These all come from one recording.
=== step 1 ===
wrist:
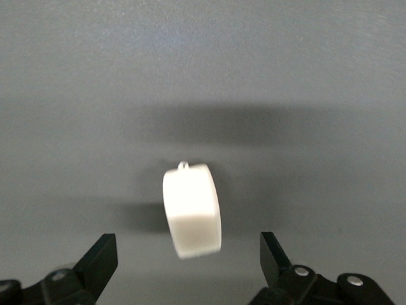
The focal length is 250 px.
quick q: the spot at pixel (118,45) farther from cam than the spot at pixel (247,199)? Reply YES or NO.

NO

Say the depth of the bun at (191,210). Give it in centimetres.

16.4 centimetres

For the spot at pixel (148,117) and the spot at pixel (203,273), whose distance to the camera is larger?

the spot at pixel (203,273)

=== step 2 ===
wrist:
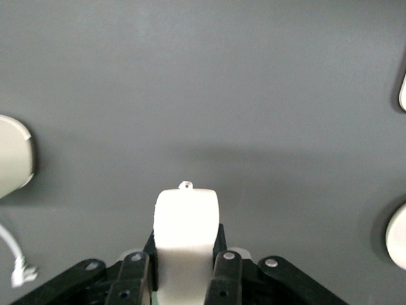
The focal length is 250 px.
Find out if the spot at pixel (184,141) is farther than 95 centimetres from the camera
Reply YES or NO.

NO

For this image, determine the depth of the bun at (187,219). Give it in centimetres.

13.7 centimetres

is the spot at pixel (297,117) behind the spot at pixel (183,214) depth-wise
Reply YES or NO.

YES

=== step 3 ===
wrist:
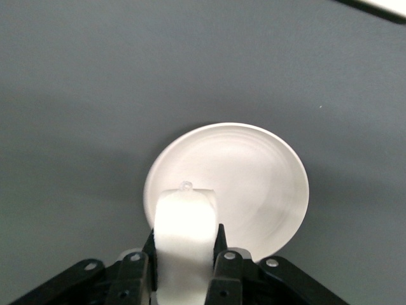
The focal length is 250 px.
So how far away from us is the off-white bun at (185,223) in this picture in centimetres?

13.2 centimetres

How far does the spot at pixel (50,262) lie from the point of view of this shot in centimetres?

35.6 centimetres

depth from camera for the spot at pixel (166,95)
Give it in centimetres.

28.2 centimetres

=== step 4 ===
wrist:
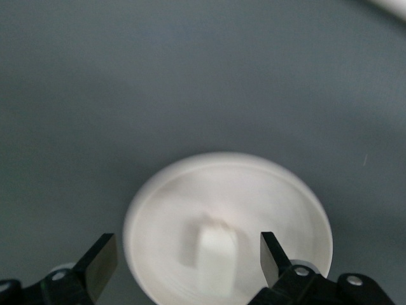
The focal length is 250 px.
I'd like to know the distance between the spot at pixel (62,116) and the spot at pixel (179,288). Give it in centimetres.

22.3 centimetres

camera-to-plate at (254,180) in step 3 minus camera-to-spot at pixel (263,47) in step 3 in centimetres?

4.8 centimetres

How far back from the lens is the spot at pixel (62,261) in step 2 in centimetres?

53.2 centimetres

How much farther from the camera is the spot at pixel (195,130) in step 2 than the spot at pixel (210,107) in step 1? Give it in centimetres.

28.5 centimetres

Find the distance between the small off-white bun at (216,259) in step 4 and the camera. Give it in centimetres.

26.8 centimetres

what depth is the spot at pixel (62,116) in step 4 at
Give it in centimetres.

24.9 centimetres

